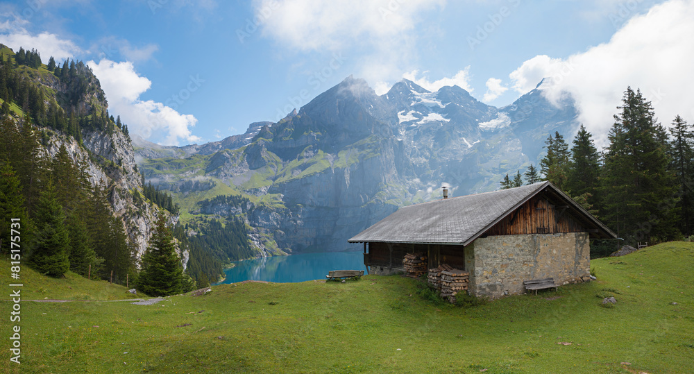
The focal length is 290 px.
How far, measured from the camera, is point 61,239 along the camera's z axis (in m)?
25.5

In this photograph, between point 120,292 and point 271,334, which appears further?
point 120,292

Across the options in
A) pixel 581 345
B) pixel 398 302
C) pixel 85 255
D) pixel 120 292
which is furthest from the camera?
pixel 85 255

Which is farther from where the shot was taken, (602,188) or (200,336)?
(602,188)

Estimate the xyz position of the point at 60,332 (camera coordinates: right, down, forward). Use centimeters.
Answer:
(-1049, 532, 1059)

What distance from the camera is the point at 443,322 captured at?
14.2 meters

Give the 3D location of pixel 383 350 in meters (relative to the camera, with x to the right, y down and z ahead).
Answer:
(1.37, 6.15, 10.91)

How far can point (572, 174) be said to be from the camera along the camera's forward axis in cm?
4656

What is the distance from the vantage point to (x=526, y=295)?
55.3 ft

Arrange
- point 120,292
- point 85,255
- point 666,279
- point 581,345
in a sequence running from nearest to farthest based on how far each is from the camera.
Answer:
point 581,345, point 666,279, point 120,292, point 85,255

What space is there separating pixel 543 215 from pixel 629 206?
28.1 m

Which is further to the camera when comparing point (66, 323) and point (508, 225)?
point (508, 225)

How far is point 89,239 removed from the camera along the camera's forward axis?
132 ft

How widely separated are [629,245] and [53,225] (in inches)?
2447

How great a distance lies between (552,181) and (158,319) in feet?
173

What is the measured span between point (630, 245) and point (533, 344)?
35.1m

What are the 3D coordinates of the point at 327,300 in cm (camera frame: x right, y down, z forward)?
(-118, 678, 1731)

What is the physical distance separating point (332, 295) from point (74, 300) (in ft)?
52.5

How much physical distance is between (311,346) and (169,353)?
15.1 feet

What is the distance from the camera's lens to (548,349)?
34.3 ft

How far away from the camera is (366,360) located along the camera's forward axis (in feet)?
31.9

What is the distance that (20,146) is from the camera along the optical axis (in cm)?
3459

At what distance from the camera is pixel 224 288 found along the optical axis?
21562 millimetres
